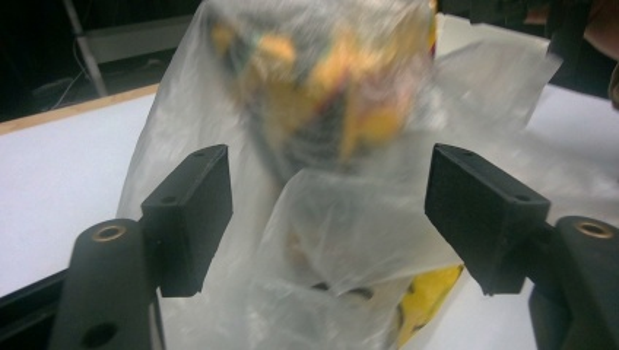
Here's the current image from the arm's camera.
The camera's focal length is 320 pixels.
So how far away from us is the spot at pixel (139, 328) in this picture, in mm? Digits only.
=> 48
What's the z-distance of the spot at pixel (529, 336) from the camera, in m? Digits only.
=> 0.225
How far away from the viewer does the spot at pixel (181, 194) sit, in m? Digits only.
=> 0.074
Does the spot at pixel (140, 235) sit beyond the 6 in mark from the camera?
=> no
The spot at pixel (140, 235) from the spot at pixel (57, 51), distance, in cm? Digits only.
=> 198.5
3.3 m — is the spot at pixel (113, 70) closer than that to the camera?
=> yes
